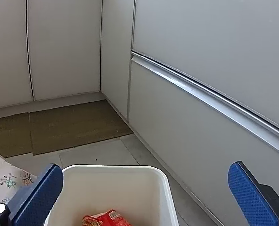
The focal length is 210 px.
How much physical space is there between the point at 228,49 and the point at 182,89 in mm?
181

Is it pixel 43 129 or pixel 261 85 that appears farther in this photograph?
pixel 43 129

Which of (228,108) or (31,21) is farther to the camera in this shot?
(31,21)

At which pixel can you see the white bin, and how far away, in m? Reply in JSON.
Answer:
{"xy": [170, 207], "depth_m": 0.336}

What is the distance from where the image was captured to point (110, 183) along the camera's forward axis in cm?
42.8

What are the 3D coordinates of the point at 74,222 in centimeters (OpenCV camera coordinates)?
(-15.3, 25.7, 41.2)

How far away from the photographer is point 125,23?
762mm

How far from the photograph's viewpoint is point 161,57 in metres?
0.593

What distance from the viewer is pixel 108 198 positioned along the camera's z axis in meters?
0.449

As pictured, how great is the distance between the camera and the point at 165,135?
647 mm

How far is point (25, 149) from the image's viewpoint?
803 mm

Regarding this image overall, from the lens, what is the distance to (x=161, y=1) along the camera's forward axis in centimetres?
53.5

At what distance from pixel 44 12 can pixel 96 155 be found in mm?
727

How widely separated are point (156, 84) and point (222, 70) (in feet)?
0.901

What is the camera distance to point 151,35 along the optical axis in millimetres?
620

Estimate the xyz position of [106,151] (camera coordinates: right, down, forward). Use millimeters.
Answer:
(-139, 164, 856)

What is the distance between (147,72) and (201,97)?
26.4 cm

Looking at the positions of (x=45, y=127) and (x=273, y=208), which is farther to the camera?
(x=45, y=127)
